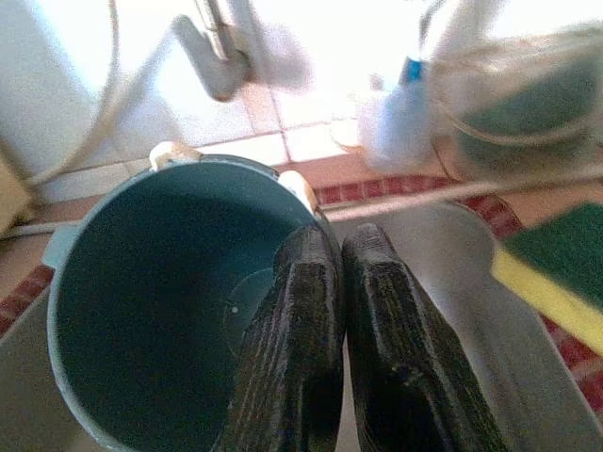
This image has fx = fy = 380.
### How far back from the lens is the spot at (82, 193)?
43.8 cm

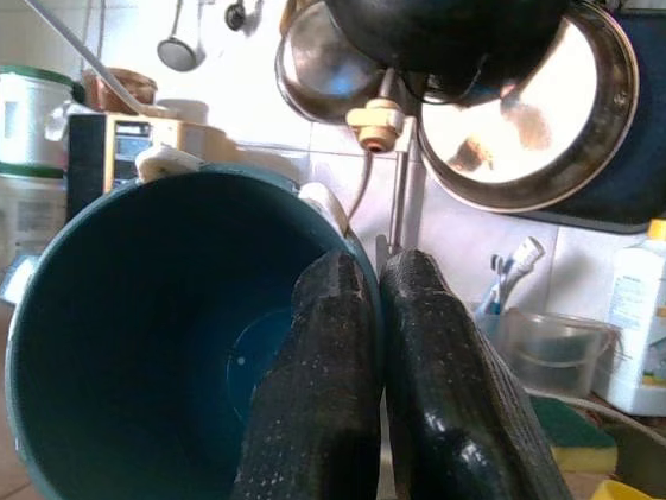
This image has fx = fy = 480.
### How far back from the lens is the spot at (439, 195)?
68.1 cm

